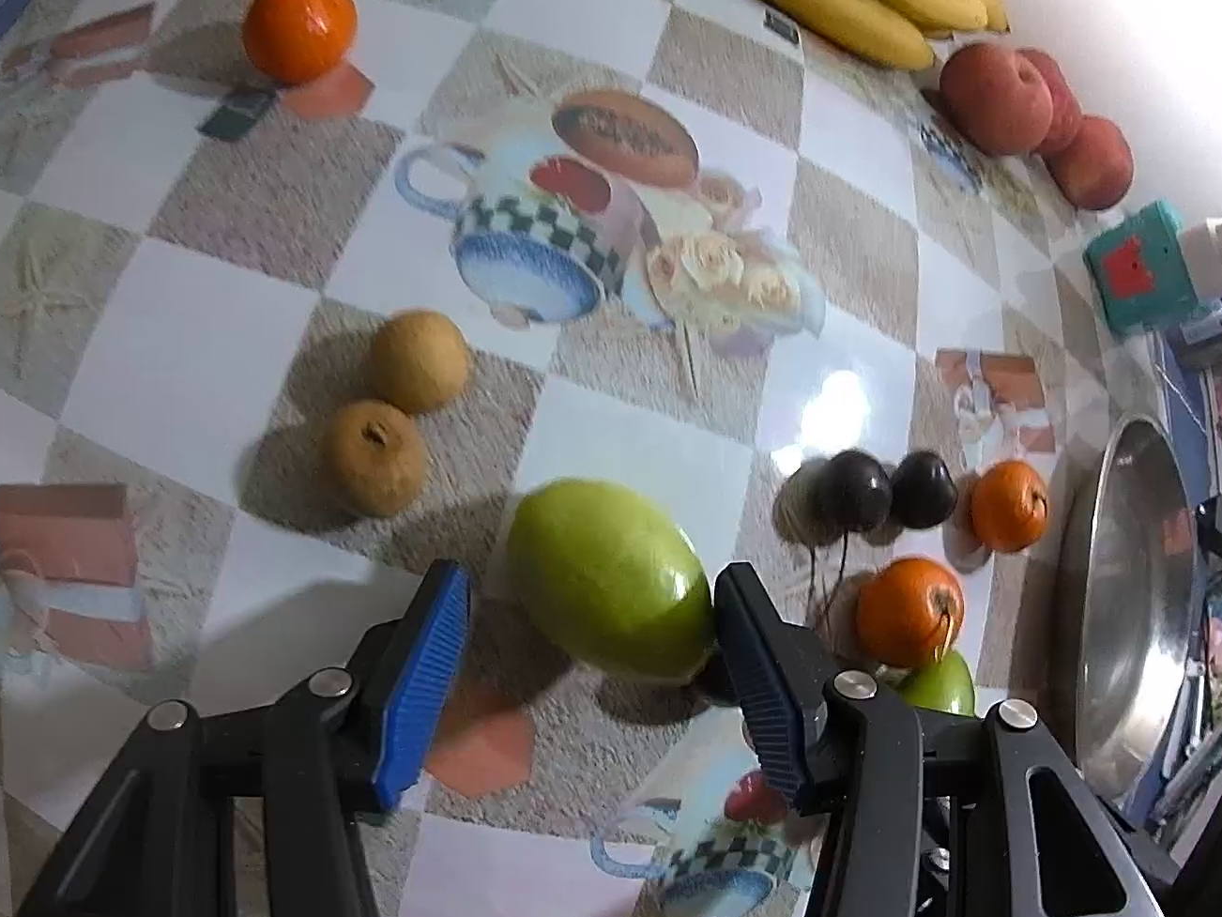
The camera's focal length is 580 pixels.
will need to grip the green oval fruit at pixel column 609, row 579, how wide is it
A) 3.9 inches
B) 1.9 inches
B)
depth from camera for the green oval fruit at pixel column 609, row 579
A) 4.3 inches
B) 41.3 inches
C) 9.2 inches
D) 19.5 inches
A)
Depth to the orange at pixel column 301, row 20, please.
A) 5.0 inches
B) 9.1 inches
A)
